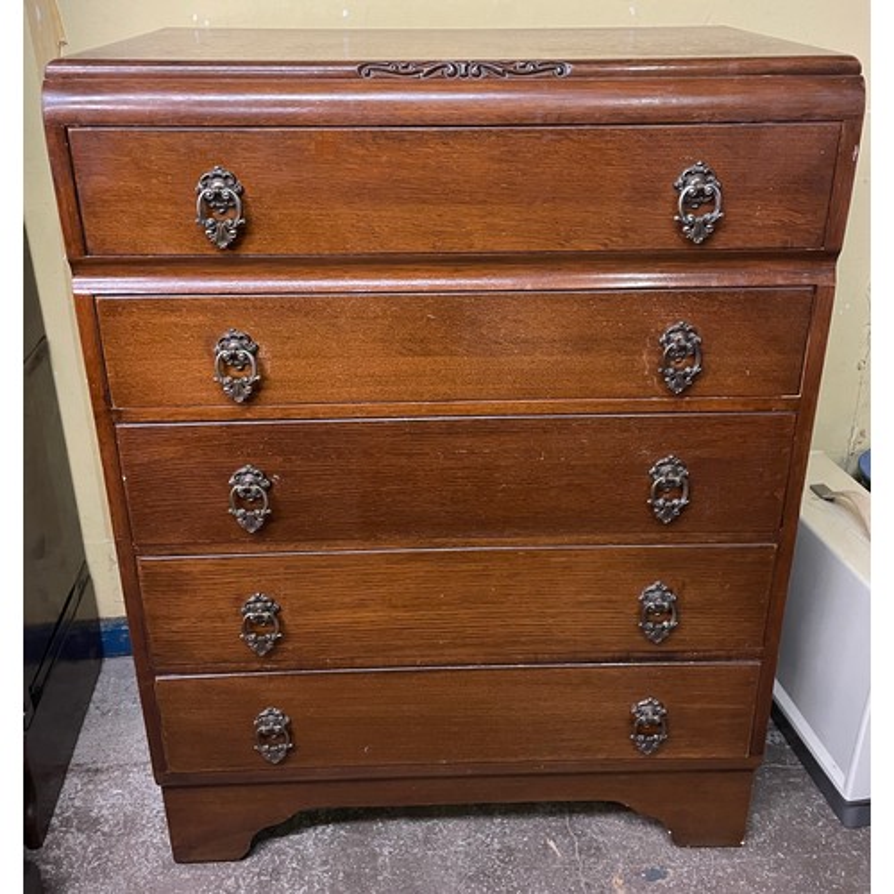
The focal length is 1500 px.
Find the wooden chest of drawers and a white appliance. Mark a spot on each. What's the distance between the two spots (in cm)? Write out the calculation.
Wooden chest of drawers: pixel (453, 401), depth: about 160.6 cm
White appliance: pixel (828, 640), depth: about 191.9 cm
Gap in the image plane: about 56.7 cm
Depth gap = 191.9 - 160.6 = 31.3 cm
Straight-line distance = sqrt(gap in the image plane^2 + depth gap^2) = sqrt(56.7^2 + 31.3^2) = 64.8 cm
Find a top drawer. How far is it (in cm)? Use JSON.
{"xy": [449, 188], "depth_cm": 151.4}
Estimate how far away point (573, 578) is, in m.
1.70
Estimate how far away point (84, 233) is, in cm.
151.9
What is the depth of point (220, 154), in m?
1.49
